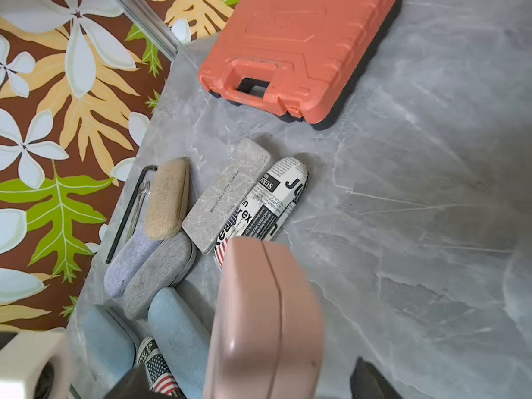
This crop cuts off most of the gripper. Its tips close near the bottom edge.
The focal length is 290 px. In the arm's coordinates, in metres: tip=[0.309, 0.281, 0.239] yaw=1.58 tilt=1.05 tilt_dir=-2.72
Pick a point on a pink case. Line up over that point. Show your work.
Pink case: pixel (270, 331)
Going straight down, the gripper lands at: (242, 384)
Gap right in the image ≈ 0.019 m
Gap up in the image ≈ 0.013 m
Image right, in the arm's axes = (cos(yaw), sin(yaw)) = (cos(1.58), sin(1.58)) = (-0.009, 1.000)
Image up, in the arm's axes = (-sin(yaw), cos(yaw)) = (-1.000, -0.009)
Move = gap right × image right + gap up × image up = 0.019 × (-0.009, 1.000) + 0.013 × (-1.000, -0.009) = (-0.013, 0.019) m
Target = tip + move = (0.309, 0.281) + (-0.013, 0.019) = (0.296, 0.300) m
Distance to move = √((-0.013)² + 0.019²) = 0.023 m
Lined up before moving (within 0.02 m)? 0.023 ≥ 0.02, so no
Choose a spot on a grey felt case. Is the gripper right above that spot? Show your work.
Grey felt case: pixel (244, 168)
Going straight down, the gripper lands at: (242, 384)
Gap right in the image ≈ -0.126 m
Gap up in the image ≈ 0.238 m
Image right, in the arm's axes = (cos(yaw), sin(yaw)) = (cos(1.58), sin(1.58)) = (-0.009, 1.000)
Image up, in the arm's axes = (-sin(yaw), cos(yaw)) = (-1.000, -0.009)
Move = gap right × image right + gap up × image up = -0.126 × (-0.009, 1.000) + 0.238 × (-1.000, -0.009) = (-0.237, -0.128) m
Target = tip + move = (0.309, 0.281) + (-0.237, -0.128) = (0.072, 0.153) m
Distance to move = √((-0.237)² + (-0.128)²) = 0.269 m
Lined up (within 0.02 m)? 0.269 ≥ 0.02, so no
